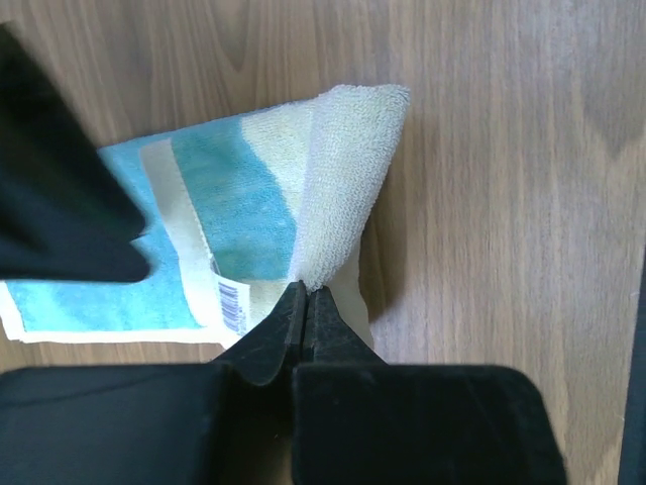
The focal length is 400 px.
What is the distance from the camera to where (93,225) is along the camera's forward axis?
130 mm

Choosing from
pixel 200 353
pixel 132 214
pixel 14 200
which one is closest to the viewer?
pixel 14 200

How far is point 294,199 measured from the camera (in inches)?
7.72

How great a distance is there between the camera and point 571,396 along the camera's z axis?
0.626 feet

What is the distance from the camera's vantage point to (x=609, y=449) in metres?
0.191

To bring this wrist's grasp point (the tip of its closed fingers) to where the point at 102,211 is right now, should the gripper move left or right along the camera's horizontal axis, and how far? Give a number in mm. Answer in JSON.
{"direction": "left", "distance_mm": 74}

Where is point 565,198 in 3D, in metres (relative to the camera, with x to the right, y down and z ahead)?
(0.105, -0.022, 0.172)

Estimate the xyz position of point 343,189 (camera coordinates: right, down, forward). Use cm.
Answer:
(0.7, -2.3, 15.3)

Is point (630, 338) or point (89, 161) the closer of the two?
point (89, 161)

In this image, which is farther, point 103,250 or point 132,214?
point 132,214

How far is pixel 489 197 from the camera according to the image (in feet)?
0.595

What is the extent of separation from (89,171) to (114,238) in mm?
34

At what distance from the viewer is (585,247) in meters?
0.174

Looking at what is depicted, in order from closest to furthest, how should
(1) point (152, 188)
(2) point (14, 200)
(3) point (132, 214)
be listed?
1. (2) point (14, 200)
2. (3) point (132, 214)
3. (1) point (152, 188)

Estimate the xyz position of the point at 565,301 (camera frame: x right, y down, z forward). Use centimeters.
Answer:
(11.1, 2.5, 18.2)

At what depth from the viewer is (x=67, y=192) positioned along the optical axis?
0.397ft

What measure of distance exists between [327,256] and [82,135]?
0.103m

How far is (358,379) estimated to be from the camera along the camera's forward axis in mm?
33

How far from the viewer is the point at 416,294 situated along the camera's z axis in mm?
202

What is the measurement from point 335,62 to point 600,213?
0.450 feet

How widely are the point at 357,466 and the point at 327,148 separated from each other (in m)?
0.145

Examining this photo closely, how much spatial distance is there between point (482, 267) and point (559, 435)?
0.096 metres

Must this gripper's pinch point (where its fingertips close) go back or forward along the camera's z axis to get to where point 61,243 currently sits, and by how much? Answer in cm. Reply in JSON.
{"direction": "back", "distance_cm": 1.9}

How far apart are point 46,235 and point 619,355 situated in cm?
23.8

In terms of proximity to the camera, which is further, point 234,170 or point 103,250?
point 234,170

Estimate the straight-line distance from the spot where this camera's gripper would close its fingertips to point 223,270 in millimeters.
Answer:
93

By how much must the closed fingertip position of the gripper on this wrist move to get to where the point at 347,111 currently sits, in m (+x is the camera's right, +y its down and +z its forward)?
(0.015, -0.071, 0.009)
